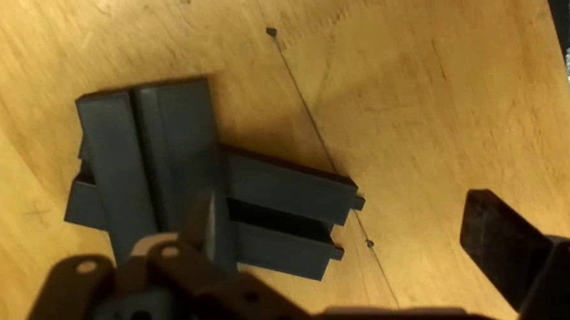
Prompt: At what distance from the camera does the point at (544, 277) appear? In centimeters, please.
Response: Measured from the camera, the point at (544, 277) is 10.3 centimeters away.

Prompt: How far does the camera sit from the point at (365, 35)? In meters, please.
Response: Measured from the camera, the point at (365, 35) is 0.248 meters away.

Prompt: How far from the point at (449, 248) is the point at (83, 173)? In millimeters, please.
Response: Between the point at (83, 173) and the point at (449, 248), the distance is 223 millimeters.

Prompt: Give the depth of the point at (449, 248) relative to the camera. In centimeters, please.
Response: The depth of the point at (449, 248) is 30.1 centimeters.

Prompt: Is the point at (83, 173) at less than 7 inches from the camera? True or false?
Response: False

